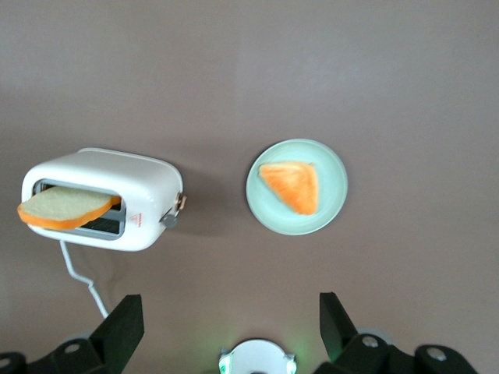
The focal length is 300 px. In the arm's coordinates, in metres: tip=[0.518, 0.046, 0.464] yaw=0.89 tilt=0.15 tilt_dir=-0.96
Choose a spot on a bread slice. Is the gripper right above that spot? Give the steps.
Bread slice: at (293, 181)
Where the gripper would land: (258, 151)
Gap right in the image ~ 0.068 m
Gap up in the image ~ -0.054 m
Image right, in the arm's axes = (cos(yaw), sin(yaw)) = (cos(0.89), sin(0.89)) = (0.629, 0.777)
Image up, in the arm's axes = (-sin(yaw), cos(yaw)) = (-0.777, 0.629)
Move = gap right * image right + gap up * image up = 0.068 * (0.629, 0.777) + (-0.054) * (-0.777, 0.629) = (0.085, 0.019) m
New position = tip + move = (0.518, 0.046) + (0.085, 0.019) = (0.603, 0.065) m
Length of the move = sqrt(0.085**2 + 0.019**2) = 0.087 m
Lined up (within 0.02 m)? 0.087 >= 0.02, so no
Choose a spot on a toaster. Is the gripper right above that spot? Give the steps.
Toaster: at (146, 182)
Where the gripper would land: (258, 151)
Gap right in the image ~ -0.180 m
Gap up in the image ~ -0.027 m
Image right, in the arm's axes = (cos(yaw), sin(yaw)) = (cos(0.89), sin(0.89)) = (0.629, 0.777)
Image up, in the arm's axes = (-sin(yaw), cos(yaw)) = (-0.777, 0.629)
Move = gap right * image right + gap up * image up = -0.180 * (0.629, 0.777) + (-0.027) * (-0.777, 0.629) = (-0.092, -0.157) m
New position = tip + move = (0.518, 0.046) + (-0.092, -0.157) = (0.426, -0.111) m
Length of the move = sqrt((-0.092)**2 + (-0.157)**2) = 0.182 m
Lined up (within 0.02 m)? 0.182 >= 0.02, so no
